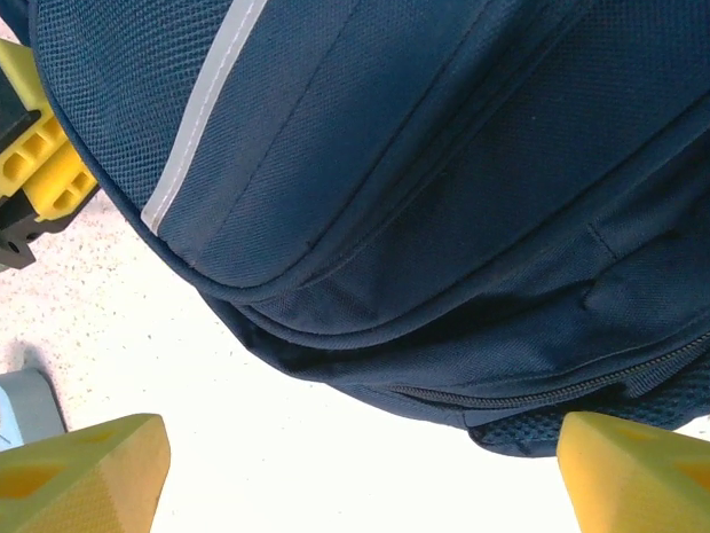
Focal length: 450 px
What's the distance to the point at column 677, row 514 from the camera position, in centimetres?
Maybe 6.0 centimetres.
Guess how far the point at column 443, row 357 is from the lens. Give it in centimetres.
15.8 centimetres, roughly.
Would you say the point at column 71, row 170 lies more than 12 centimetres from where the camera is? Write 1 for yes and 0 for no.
1
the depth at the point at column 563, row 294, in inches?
Its depth is about 6.1 inches.
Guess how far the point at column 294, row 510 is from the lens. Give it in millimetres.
It's about 269 millimetres away.
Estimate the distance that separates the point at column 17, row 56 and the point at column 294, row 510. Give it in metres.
I get 0.264 metres.
